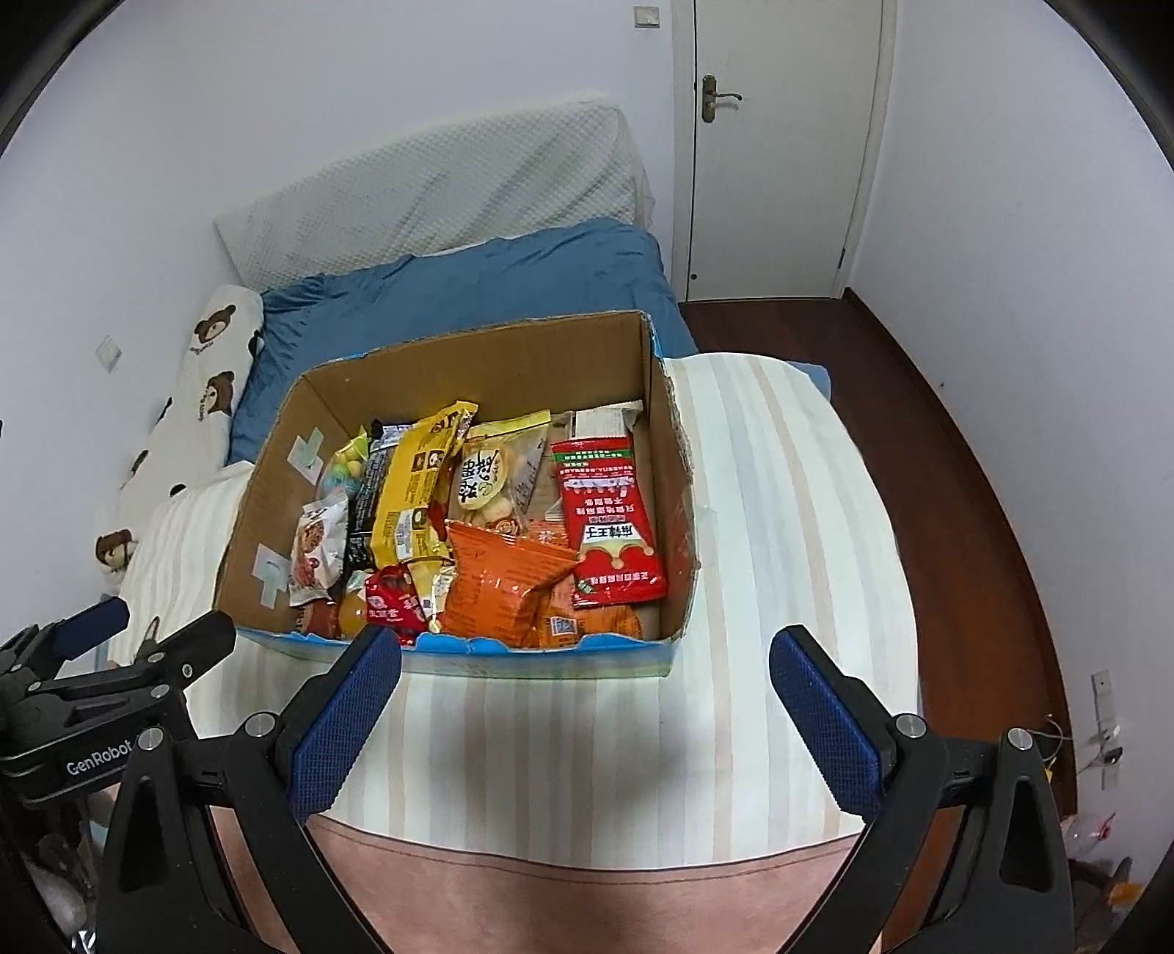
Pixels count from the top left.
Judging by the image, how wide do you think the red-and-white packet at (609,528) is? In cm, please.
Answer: 5.6cm.
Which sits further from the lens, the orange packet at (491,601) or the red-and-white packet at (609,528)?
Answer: The red-and-white packet.
